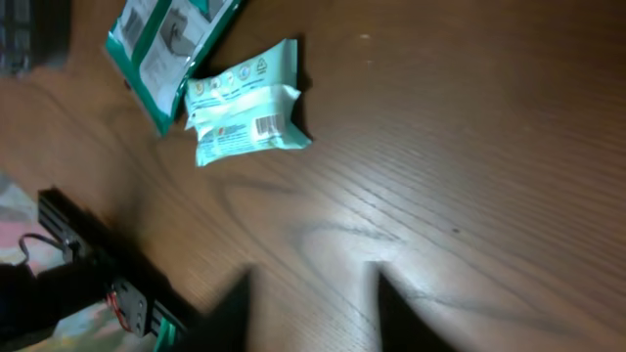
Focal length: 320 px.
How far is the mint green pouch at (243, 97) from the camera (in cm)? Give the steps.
True size ≈ 7.0 cm
Edge pixels: (238, 65), (253, 150)
Size in the image = sqrt((253 - 238)^2 + (150 - 65)^2) = 86 px
Distance from the camera = focal length * true size / size in the image = 320 * 7.0 / 86 = 26.0 cm
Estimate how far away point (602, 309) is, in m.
0.178
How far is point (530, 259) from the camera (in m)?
0.191
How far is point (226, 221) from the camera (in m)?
0.320
